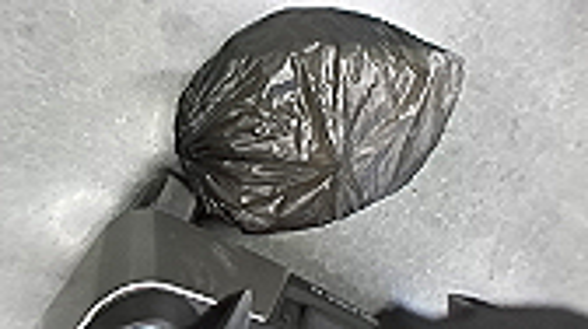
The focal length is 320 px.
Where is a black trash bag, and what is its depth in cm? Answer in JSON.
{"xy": [316, 103], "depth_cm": 34.8}
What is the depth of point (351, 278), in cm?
69.2
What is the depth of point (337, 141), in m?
0.362
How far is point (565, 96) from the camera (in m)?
0.764
